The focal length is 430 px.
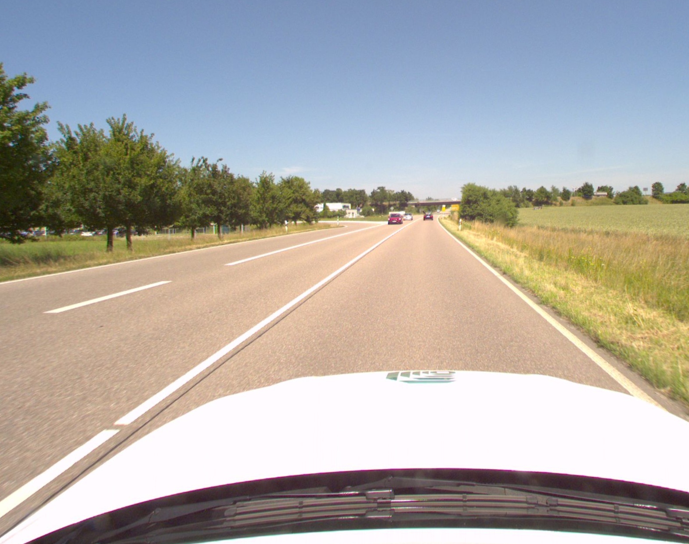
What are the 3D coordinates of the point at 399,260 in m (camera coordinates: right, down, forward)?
(1.80, -0.35, 13.33)

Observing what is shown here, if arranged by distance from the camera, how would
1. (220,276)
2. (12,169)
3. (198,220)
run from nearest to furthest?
(220,276) < (12,169) < (198,220)

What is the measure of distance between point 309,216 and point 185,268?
42.0 metres

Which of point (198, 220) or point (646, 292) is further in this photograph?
point (198, 220)

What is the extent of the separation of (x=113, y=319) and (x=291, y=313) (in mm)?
2551

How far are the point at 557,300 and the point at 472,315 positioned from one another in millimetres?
1587

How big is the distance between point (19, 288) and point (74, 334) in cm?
550

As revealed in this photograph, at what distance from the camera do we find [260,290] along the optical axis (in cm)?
901

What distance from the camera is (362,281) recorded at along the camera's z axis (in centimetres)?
956

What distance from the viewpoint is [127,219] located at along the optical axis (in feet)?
82.3

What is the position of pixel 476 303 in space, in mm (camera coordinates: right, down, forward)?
(2208, 522, 6876)

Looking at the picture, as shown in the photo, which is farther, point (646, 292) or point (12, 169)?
point (12, 169)

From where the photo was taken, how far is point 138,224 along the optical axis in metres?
25.1

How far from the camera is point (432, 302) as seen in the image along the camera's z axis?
23.4ft

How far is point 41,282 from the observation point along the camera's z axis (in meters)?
11.4

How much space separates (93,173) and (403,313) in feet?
68.2

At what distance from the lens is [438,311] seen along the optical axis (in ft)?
20.9

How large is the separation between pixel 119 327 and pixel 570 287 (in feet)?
23.9

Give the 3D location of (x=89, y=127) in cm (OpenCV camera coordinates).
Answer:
(-1314, -766, 2414)

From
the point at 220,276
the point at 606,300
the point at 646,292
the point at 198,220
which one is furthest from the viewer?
the point at 198,220

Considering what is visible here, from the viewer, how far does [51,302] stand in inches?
345

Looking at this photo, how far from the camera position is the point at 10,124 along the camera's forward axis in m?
14.5

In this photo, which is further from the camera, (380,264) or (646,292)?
(380,264)
